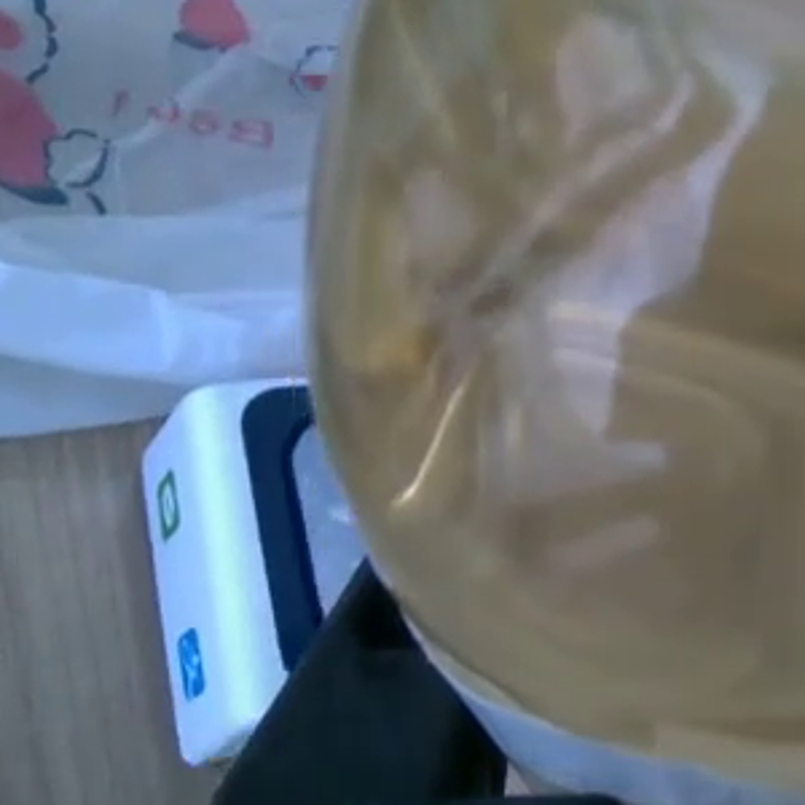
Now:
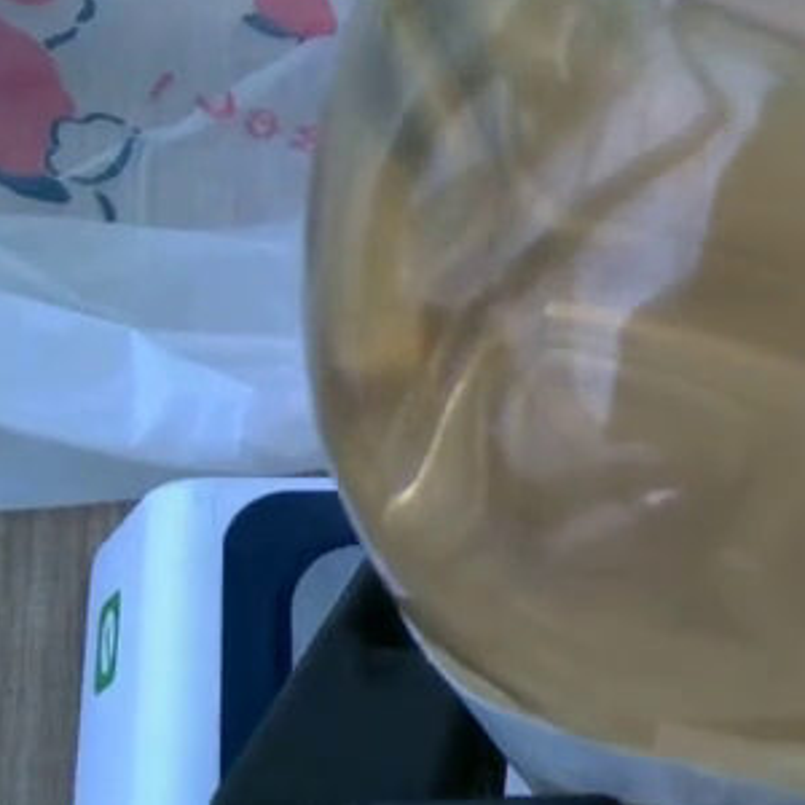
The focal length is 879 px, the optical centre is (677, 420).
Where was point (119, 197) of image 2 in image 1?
[105, 195]
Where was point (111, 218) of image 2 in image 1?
[103, 212]
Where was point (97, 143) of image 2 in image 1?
[80, 154]
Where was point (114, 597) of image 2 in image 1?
[166, 474]
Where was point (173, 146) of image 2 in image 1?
[138, 149]
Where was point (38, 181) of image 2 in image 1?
[43, 189]
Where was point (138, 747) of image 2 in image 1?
[206, 555]
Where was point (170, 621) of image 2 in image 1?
[213, 476]
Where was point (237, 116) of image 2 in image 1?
[183, 119]
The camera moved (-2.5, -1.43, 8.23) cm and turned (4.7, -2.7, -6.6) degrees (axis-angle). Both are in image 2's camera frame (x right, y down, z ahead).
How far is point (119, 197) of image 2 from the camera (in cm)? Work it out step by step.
In image 1: (105, 195)
Lens distortion: small
With the camera's turn undone = (105, 195) rotated by (-4.7, 2.7, 6.6) degrees = (197, 217)
Parallax in x = 197 - 119 = 78 px
Pixels from centre = 197 - 677 = -480 px
Depth = (focal length * move right - pixels from centre * move ahead) / parallax = (879 * (-2.5) - (-480) * 8.23) / 78 = (-2197.5 - (-3950.4)) / 78 = 1752.9 / 78 = 22.5 cm
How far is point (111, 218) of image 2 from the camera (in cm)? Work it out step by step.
In image 1: (103, 212)
Lens distortion: small
With the camera's turn undone = (103, 212) rotated by (-4.7, 2.7, 6.6) degrees = (192, 233)
Parallax in x = 192 - 111 = 81 px
Pixels from centre = 192 - 677 = -485 px
Depth = (focal length * move right - pixels from centre * move ahead) / parallax = (879 * (-2.5) - (-485) * 8.23) / 81 = (-2197.5 - (-3991.55)) / 81 = 1794.05 / 81 = 22.1 cm
